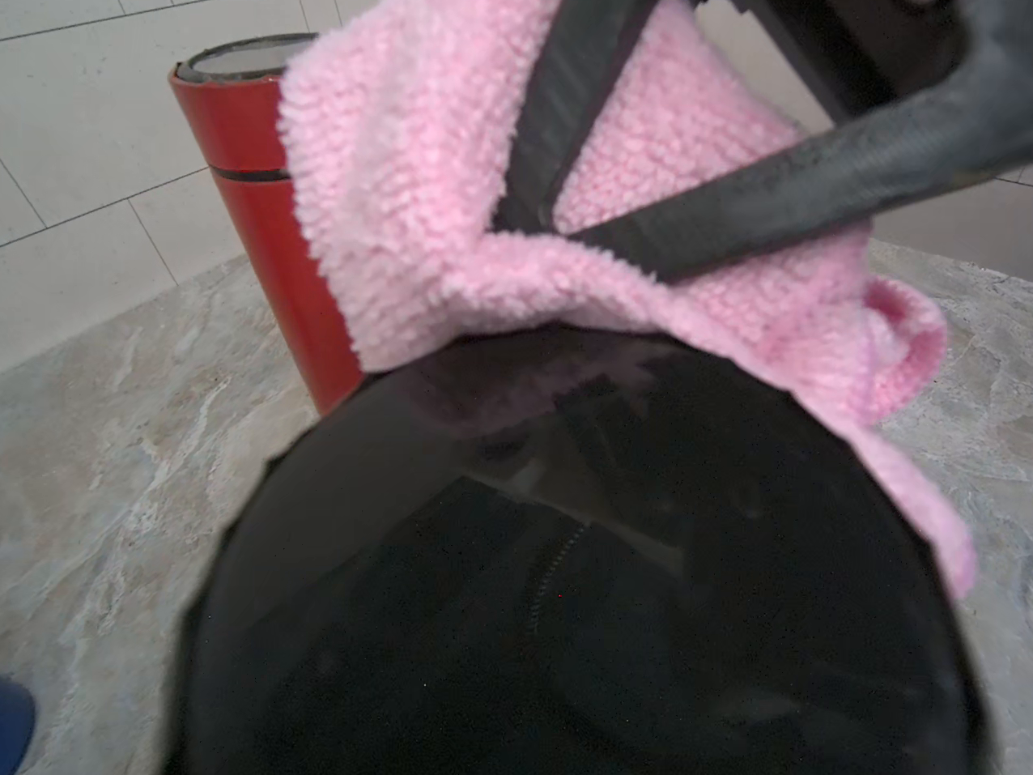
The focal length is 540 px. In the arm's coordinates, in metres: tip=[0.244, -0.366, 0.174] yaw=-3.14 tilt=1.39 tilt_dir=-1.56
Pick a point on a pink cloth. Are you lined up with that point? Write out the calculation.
Pink cloth: pixel (420, 155)
Spot straight below the gripper: below the image
Gap right in the image ≈ -0.015 m
Gap up in the image ≈ 0.022 m
Image right, in the arm's axes = (cos(yaw), sin(yaw)) = (cos(-3.14), sin(-3.14)) = (-1.000, -0.002)
Image up, in the arm's axes = (-sin(yaw), cos(yaw)) = (0.002, -1.000)
Move = gap right * image right + gap up * image up = -0.015 * (-1.000, -0.002) + 0.022 * (0.002, -1.000) = (0.015, -0.022) m
New position = tip + move = (0.244, -0.366) + (0.015, -0.022) = (0.259, -0.388) m
Length of the move = sqrt(0.015^2 + (-0.022)^2) = 0.027 m
Lined up (within 0.02 m)? 0.027 >= 0.02, so no
